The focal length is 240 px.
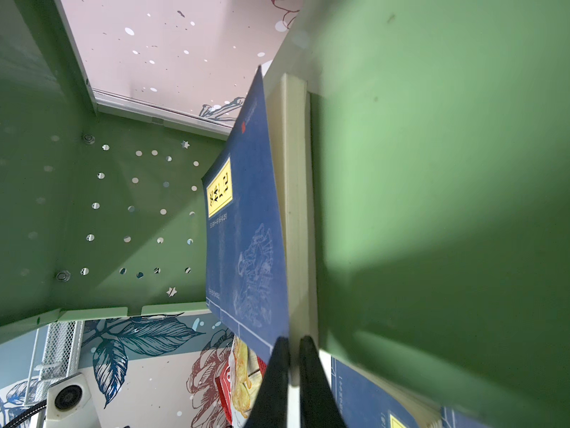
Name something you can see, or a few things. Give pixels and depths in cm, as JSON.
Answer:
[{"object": "lower-tier navy books", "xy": [362, 397], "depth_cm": 23.1}]

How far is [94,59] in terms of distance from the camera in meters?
0.46

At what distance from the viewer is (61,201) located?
9.18 inches

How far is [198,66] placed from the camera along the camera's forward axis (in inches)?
18.26

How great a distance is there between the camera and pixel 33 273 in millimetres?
201

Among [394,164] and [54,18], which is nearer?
[394,164]

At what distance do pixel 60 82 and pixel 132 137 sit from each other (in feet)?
0.25

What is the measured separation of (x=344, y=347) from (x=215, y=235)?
15.7 centimetres

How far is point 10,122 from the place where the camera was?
5.87 inches

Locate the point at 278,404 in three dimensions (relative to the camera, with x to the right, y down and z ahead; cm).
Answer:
(-0.2, 4.7, 6.4)

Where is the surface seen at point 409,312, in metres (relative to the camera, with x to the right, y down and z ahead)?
(0.039, 0.029, 0.074)

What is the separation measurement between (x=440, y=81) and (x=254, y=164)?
0.08 meters

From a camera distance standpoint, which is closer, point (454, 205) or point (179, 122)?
point (454, 205)

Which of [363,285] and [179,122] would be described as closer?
[363,285]

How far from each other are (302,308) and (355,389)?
20.0cm

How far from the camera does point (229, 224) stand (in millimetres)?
172

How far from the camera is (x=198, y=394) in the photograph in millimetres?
616

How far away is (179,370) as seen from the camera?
0.60 meters
